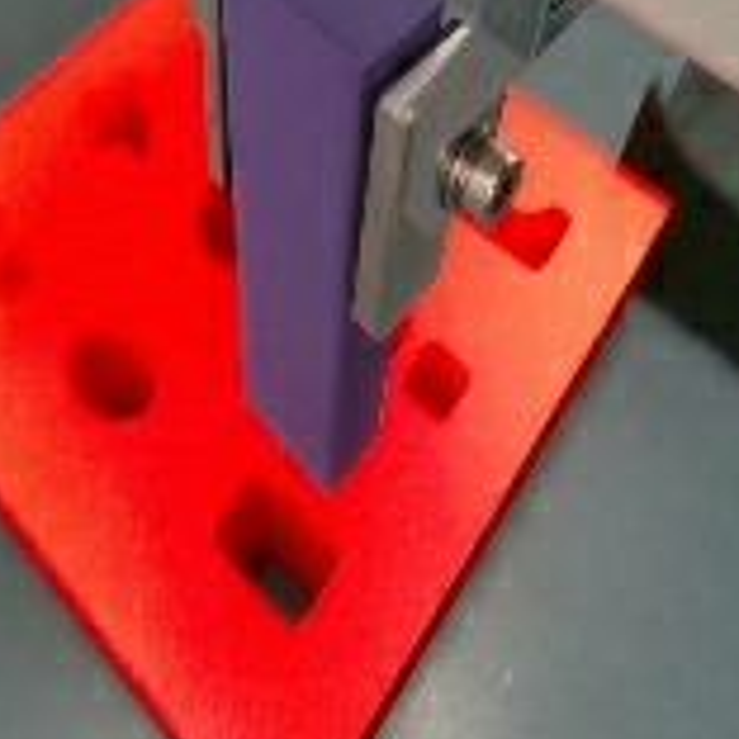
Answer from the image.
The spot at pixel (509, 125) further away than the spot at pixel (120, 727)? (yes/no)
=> yes
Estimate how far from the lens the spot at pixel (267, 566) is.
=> 271 millimeters
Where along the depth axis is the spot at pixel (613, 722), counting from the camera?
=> 268 millimeters
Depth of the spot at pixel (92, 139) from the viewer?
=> 291 millimeters
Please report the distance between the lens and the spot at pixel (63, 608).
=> 261 millimeters
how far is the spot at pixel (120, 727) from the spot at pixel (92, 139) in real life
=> 172 millimeters
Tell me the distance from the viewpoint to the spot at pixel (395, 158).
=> 110 millimeters
